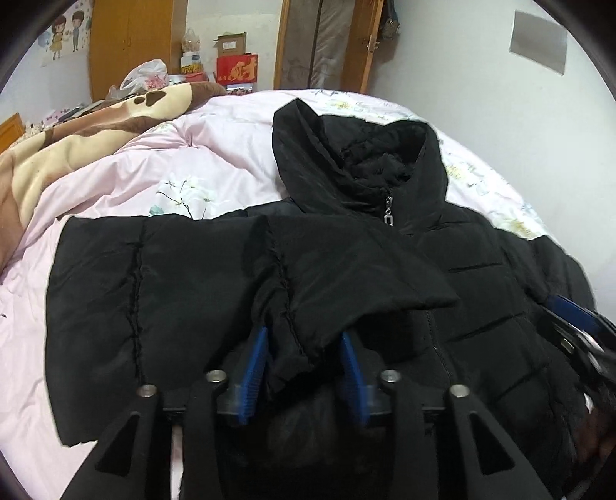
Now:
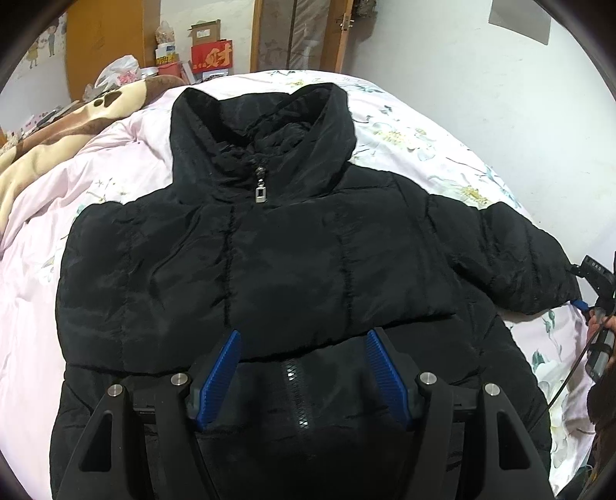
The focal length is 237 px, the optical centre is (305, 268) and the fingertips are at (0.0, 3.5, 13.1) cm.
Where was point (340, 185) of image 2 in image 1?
[442, 219]
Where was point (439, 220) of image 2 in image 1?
[509, 251]
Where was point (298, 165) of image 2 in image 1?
[414, 199]
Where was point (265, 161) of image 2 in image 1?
[389, 191]
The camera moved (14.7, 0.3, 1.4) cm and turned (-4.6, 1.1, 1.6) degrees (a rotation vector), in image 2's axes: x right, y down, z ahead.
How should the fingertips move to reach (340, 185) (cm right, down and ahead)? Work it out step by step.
Same point in image 1: (442, 219)
Lens distortion: too large to triangulate
Depth by eye: about 27.5 cm
Right of the camera: about 4.3 cm
Down from the camera: about -10.2 cm
Offset = (right, down, depth) - fingertips = (4.3, -10.2, 27.5) - (0.0, 3.5, 13.1) = (4.3, -13.7, 14.4) cm
Between the fingers? no
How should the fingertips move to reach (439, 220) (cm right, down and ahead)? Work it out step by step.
Same point in image 1: (509, 251)
Lens distortion: too large to triangulate
Depth by eye: about 25.8 cm
Right of the camera: about 16.8 cm
Down from the camera: about -6.1 cm
Offset = (right, down, depth) - fingertips = (16.8, -6.1, 25.8) - (0.0, 3.5, 13.1) = (16.8, -9.6, 12.7) cm
Between the fingers? no
